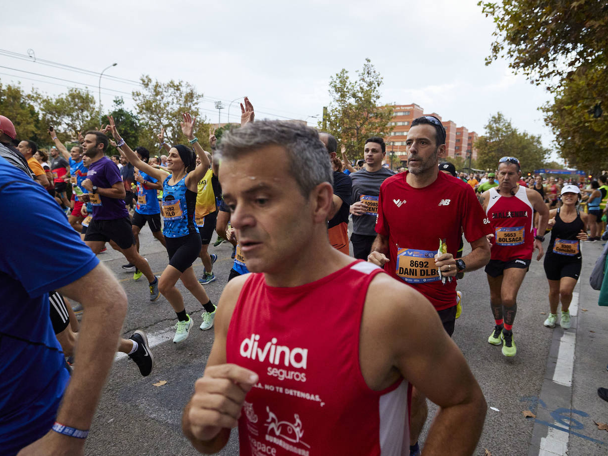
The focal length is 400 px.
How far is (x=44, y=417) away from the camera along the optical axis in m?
1.40

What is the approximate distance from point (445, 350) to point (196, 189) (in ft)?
15.6

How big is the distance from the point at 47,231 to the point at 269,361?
77cm

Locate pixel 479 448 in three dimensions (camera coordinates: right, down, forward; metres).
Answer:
(1.32, 1.66, 2.97)

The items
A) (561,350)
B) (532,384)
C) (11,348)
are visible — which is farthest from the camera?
(561,350)

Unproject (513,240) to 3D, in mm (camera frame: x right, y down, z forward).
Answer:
(2621, 158, 4933)

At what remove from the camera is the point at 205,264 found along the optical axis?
714cm

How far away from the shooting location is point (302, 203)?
113 centimetres

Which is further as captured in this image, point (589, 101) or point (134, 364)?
point (589, 101)

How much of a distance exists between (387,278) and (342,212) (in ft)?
10.4

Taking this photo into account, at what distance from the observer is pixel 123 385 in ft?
12.3

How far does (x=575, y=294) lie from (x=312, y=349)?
27.2ft

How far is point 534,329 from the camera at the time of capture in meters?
5.63

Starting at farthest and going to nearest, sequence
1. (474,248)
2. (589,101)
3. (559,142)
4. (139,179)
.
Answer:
(559,142) → (589,101) → (139,179) → (474,248)

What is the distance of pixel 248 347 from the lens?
1230 millimetres

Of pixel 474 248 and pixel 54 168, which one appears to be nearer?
pixel 474 248

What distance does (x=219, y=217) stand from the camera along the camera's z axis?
4.73m

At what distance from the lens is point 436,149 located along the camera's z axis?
10.2 ft

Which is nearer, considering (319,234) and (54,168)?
(319,234)

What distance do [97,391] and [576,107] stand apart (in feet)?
42.9

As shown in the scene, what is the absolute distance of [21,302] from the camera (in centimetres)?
129

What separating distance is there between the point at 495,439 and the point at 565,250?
3458 mm

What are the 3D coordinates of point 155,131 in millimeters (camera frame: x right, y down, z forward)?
(-14326, -9367, 38618)
